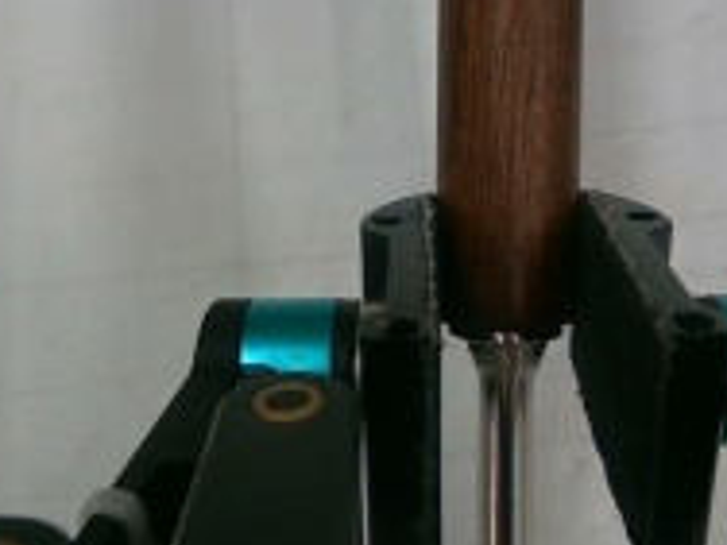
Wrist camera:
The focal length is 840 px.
**Depth to the thin metal shank at pixel x=493, y=512, please. In centimeters, please. A rough figure will do. Say it as you would aloud.**
nine centimetres

**Depth to the surface at x=365, y=48, please. In centimeters, please. A rough figure will do. Say it as you would aloud.**
seventeen centimetres

**Depth to the surface at x=423, y=249, please. In centimeters, please. A rough figure will do. Say it as you would aloud.**
eight centimetres

**Depth to the surface at x=137, y=384, please. In centimeters, please. A rough figure will do. Say it as you would aloud.**
sixteen centimetres

**Depth to the surface at x=721, y=1, please. In centimeters, please. A rough figure will do. Say it as you would aloud.**
seventeen centimetres

